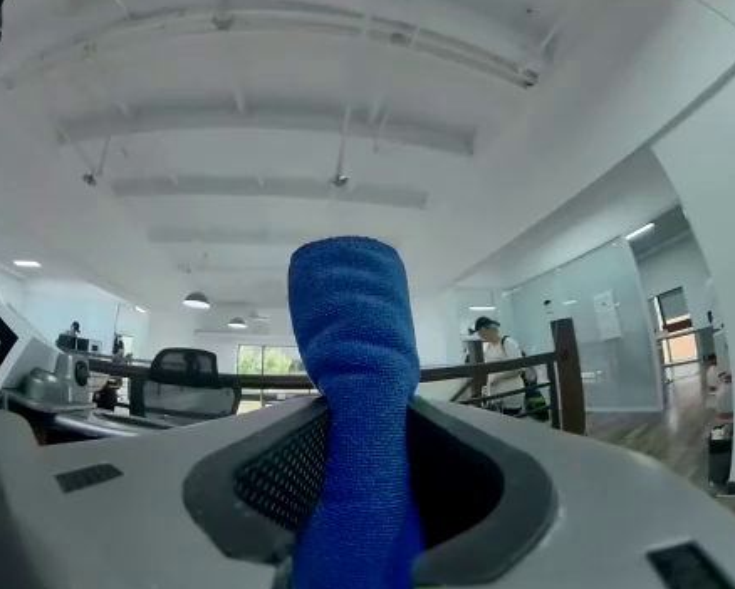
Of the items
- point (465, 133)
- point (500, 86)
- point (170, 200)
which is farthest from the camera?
point (170, 200)

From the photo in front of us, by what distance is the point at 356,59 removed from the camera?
72.25 inches

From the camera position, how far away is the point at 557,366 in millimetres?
1713

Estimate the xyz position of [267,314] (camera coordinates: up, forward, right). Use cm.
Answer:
(-62.8, 734.2, -298.9)

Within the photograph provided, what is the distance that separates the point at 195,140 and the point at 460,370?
378.4 cm

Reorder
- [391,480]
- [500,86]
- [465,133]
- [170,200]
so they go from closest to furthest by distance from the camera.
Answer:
[391,480], [500,86], [465,133], [170,200]

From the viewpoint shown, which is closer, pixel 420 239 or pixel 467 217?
pixel 467 217

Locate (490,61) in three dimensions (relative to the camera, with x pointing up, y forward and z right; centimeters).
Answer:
(198.4, 154.2, 107.0)

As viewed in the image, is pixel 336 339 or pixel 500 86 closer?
pixel 336 339

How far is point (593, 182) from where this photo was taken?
1377mm

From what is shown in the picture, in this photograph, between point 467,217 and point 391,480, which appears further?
point 467,217

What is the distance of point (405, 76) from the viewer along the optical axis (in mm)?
2009

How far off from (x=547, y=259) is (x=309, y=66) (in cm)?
434.3

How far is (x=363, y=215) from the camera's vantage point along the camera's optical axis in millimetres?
4384

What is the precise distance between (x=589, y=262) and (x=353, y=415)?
14.427 ft

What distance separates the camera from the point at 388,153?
308.9 cm

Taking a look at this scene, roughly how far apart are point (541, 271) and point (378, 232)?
10.111 feet

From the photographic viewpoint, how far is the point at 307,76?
1.969 m

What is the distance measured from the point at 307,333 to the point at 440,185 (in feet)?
13.832

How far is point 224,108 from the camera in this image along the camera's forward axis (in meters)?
2.151

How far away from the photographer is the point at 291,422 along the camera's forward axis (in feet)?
0.281

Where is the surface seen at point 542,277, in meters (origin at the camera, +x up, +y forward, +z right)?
(0.252, 3.897, 3.045)
